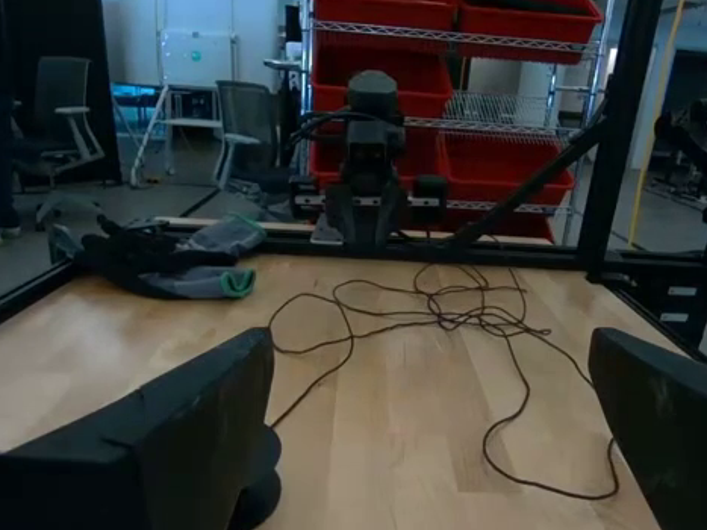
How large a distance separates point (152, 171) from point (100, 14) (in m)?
1.315

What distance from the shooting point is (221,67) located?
170.08 inches

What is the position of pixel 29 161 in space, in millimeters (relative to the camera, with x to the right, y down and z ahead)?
(-2144, -689, 3394)

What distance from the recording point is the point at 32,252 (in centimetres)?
293.0

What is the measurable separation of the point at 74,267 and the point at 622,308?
0.712 meters

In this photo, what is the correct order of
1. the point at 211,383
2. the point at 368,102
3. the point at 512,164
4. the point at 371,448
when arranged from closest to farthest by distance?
the point at 211,383 → the point at 371,448 → the point at 368,102 → the point at 512,164

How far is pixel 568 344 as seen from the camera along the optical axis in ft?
1.720

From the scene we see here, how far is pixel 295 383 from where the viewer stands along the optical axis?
441 mm

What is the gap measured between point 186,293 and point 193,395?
1.780 feet

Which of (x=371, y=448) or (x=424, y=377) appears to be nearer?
(x=371, y=448)

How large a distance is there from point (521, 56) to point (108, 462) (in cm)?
201.7

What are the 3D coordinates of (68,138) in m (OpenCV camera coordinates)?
(-1.959, -0.874, 3.515)

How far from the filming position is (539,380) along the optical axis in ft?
1.490

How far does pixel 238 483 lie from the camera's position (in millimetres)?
95

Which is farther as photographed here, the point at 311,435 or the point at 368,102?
the point at 368,102

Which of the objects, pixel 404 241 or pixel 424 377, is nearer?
pixel 424 377

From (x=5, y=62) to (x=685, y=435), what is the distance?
328.7 cm

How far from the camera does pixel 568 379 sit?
458mm

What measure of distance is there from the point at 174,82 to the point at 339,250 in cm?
418.5

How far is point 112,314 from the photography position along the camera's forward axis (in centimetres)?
55.5

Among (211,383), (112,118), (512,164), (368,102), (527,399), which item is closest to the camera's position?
(211,383)

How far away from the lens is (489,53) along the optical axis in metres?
1.753

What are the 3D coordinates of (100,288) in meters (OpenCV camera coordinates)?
(-0.308, 0.029, 0.621)
